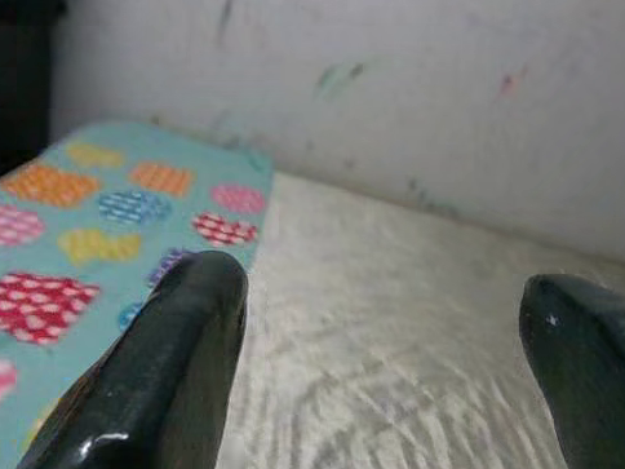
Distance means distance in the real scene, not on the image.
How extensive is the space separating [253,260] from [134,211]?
22.4 centimetres

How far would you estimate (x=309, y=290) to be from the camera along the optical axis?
0.86 meters

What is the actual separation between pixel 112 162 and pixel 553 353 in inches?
42.60

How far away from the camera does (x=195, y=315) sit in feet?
0.25

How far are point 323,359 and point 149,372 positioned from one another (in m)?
0.67

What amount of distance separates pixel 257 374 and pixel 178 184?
1.736 feet

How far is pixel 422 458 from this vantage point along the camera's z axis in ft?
1.95

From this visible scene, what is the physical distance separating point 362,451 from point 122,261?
1.459ft

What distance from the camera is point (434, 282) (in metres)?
1.00

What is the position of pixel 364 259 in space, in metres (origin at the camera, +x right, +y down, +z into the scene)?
(0.103, 0.049, 1.011)

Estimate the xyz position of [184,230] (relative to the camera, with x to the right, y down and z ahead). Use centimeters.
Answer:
(-21.7, -0.5, 91.9)

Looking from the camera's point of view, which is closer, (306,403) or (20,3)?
(306,403)

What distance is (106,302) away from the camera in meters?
0.70

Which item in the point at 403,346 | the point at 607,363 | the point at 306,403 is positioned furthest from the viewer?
the point at 403,346

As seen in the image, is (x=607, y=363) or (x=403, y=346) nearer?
(x=607, y=363)

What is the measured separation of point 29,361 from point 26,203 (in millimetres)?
365

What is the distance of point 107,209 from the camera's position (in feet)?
2.98

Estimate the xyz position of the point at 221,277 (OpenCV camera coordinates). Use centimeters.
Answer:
(-1.5, 0.7, 9.1)

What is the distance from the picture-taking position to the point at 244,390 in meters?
0.62

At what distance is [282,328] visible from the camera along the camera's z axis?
2.458 feet

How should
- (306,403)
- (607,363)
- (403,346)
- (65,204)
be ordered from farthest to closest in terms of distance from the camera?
(65,204) → (403,346) → (306,403) → (607,363)

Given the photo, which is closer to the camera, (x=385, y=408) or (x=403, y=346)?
(x=385, y=408)

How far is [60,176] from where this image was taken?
0.96 m
